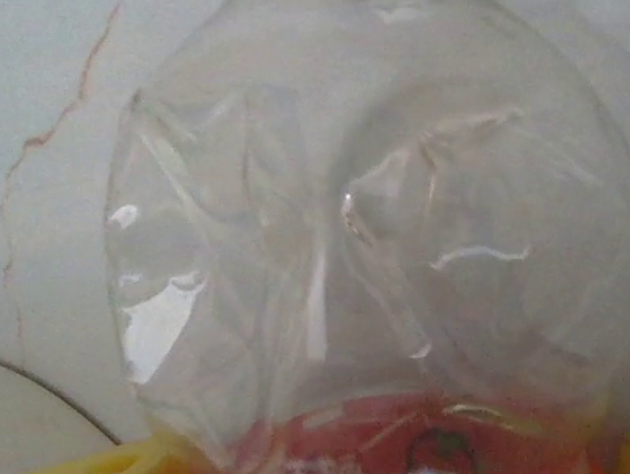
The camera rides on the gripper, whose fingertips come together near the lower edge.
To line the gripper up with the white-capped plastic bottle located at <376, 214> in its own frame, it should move 5 mm to the left and 37 mm up.
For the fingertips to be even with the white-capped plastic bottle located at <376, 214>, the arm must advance 12 mm.
